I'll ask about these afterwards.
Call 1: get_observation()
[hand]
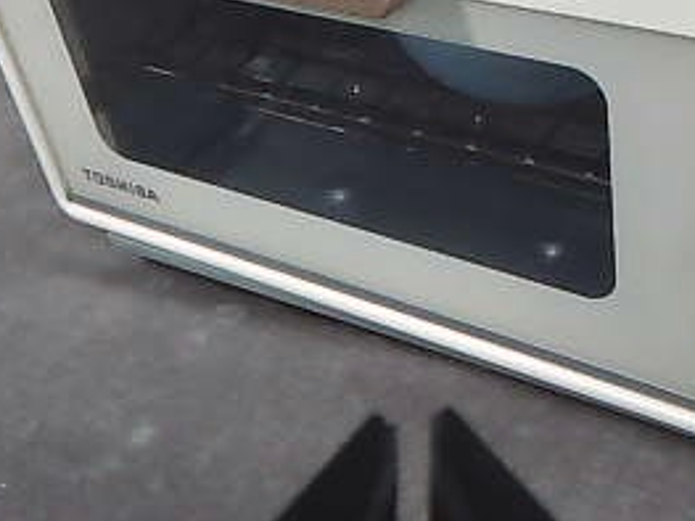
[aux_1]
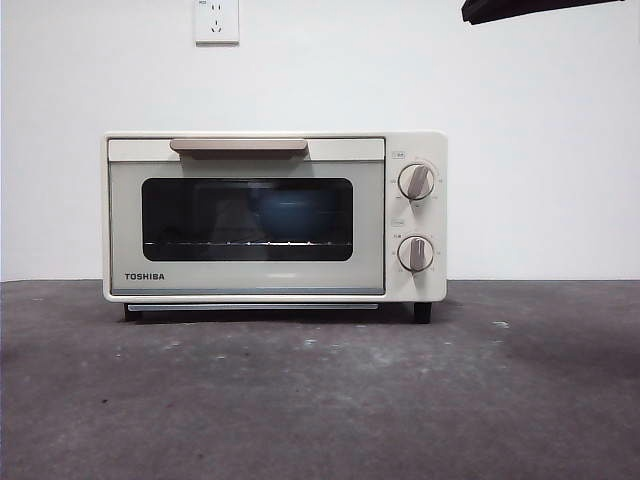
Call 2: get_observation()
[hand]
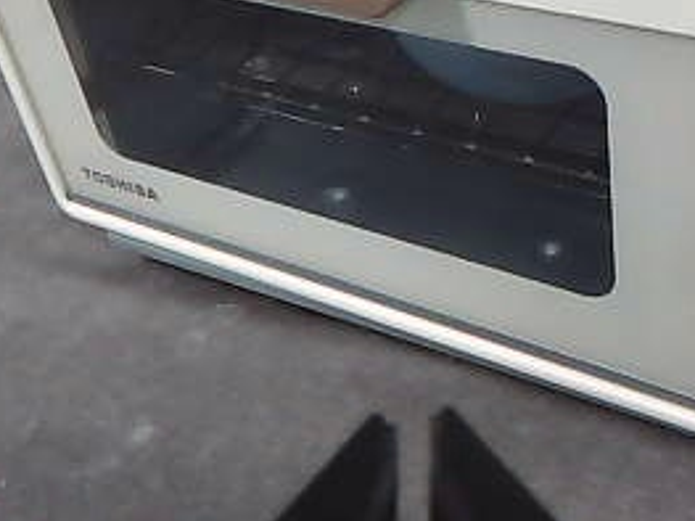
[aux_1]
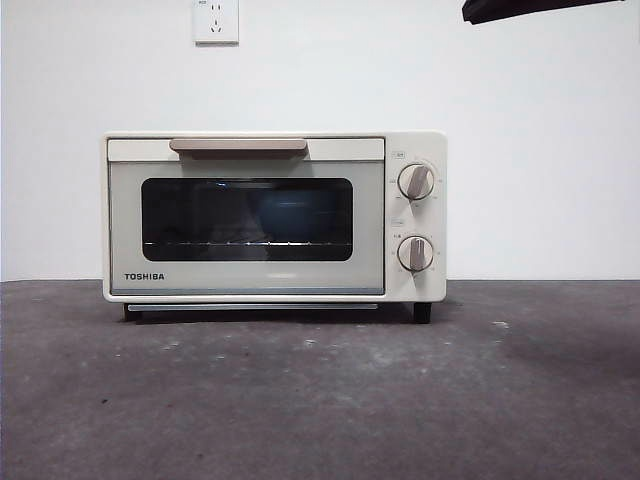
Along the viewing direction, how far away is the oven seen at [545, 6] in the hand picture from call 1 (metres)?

It's 0.31 m away.

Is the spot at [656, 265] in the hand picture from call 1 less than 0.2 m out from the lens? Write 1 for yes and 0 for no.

0

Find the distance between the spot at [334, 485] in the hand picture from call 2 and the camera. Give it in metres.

Its depth is about 0.11 m.

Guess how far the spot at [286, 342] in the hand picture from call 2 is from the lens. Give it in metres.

Somewhere near 0.49 m.

